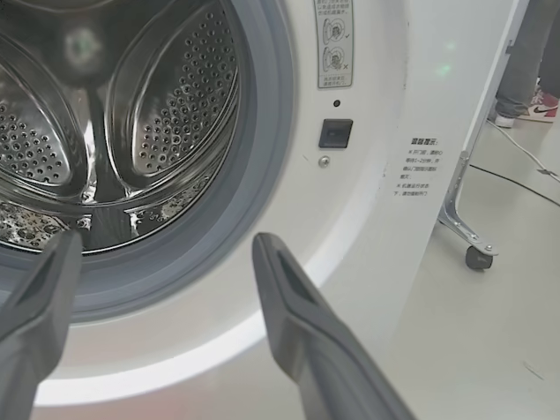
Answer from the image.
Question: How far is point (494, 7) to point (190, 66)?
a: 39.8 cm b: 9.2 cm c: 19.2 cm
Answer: a

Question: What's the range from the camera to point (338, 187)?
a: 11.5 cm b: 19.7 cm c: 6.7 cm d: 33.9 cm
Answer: d

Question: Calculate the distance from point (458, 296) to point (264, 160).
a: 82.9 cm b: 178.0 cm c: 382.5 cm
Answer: a

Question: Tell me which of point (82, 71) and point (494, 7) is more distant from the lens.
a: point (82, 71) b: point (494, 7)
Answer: a

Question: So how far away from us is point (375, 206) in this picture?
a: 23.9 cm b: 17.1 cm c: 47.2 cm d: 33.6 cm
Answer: d

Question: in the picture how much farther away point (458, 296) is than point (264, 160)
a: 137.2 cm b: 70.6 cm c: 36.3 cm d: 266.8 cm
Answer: b

